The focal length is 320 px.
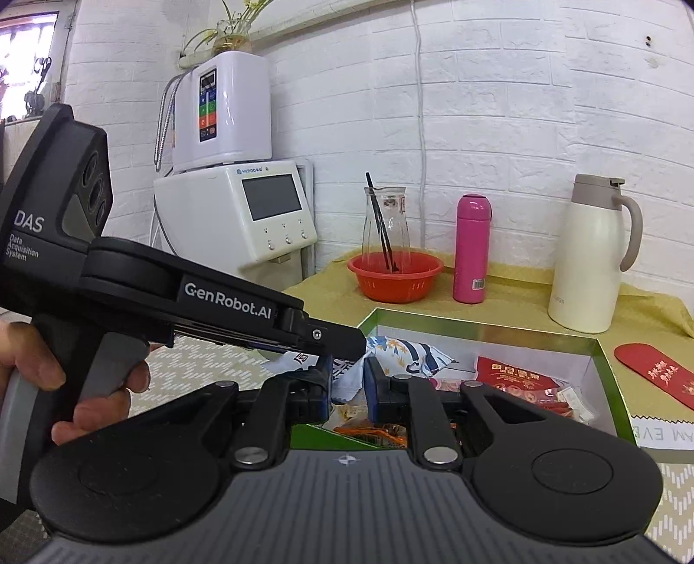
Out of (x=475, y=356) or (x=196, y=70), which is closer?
(x=475, y=356)

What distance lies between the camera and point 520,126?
1.626 ft

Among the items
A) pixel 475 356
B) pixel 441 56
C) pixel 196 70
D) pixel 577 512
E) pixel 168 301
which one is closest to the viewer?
pixel 577 512

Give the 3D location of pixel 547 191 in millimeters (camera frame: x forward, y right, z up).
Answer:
(507, 371, 173)

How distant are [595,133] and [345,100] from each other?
54.7cm

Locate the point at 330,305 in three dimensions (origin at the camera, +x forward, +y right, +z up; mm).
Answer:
(577, -33, -38)

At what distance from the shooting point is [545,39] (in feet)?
1.299

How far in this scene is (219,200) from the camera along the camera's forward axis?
2.119 feet

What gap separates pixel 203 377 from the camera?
0.367 metres

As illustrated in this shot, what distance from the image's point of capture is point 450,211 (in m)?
0.628

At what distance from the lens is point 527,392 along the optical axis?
0.260 metres

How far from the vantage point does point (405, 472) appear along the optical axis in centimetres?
5.2

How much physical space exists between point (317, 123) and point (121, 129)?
2.052 feet

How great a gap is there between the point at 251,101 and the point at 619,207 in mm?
769

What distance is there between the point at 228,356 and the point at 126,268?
374mm

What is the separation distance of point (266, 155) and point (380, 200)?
13.62 inches

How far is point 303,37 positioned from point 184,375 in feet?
2.718

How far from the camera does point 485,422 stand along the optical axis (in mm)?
66

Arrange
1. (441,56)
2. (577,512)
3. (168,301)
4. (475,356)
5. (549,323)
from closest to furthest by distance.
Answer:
(577,512)
(168,301)
(475,356)
(549,323)
(441,56)

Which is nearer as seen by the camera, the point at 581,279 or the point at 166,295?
the point at 166,295

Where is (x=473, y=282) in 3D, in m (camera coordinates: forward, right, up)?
(0.557, 0.224, 0.002)

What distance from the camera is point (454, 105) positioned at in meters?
0.551
